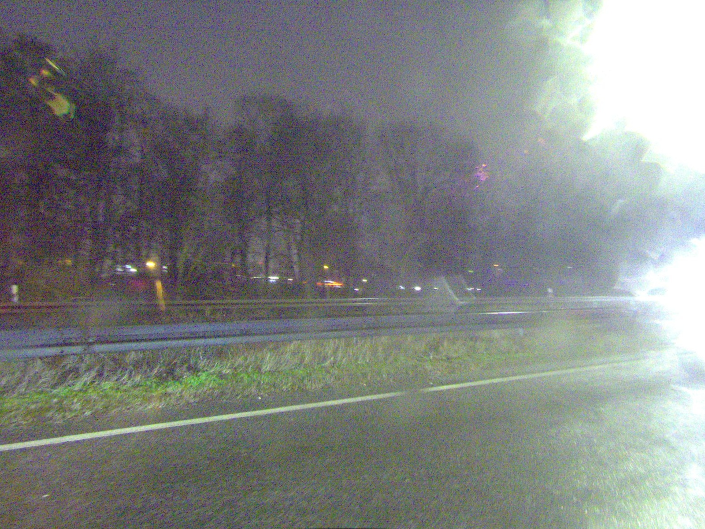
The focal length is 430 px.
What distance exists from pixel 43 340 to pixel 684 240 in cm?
1743

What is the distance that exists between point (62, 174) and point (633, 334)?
93.3ft

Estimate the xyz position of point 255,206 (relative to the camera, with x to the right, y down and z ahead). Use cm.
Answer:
(-491, -283, 2202)

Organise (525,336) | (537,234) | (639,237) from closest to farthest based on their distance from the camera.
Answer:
(525,336), (639,237), (537,234)

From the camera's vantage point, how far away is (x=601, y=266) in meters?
36.6

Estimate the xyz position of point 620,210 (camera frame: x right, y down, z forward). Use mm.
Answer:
(36114, -6997, 59070)

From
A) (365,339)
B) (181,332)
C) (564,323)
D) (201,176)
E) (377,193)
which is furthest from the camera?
(377,193)

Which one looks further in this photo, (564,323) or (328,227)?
(328,227)

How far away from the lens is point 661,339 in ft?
32.6

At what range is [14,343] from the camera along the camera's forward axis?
4.72 m

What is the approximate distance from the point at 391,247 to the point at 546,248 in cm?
4334

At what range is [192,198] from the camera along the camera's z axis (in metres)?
18.0

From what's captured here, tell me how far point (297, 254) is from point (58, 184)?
16.8 m

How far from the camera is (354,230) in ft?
100

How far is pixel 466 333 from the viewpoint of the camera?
353 inches

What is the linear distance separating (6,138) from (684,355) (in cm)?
2757

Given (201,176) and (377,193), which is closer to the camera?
(201,176)

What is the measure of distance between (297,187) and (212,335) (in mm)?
20395

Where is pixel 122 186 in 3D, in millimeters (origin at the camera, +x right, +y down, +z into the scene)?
(-20257, -6634, 38081)

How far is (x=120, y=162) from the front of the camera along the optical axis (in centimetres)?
3589

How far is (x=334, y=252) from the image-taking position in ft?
112

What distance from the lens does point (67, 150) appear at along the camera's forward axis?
23.1m

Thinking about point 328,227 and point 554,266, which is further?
point 554,266
